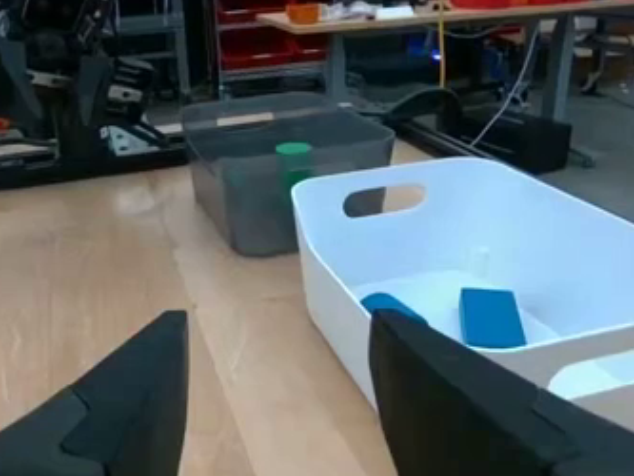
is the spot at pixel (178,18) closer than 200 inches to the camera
yes
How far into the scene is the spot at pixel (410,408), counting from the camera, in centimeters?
about 9.1 centimeters
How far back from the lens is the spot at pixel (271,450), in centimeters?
about 29.0 centimeters
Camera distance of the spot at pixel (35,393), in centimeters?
about 31.9 centimeters
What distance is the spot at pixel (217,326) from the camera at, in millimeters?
about 381 millimeters
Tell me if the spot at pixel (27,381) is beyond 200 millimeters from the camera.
yes
